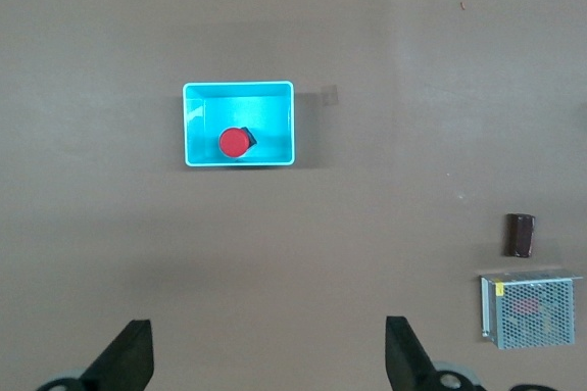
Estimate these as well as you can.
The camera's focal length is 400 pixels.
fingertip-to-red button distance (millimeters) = 367
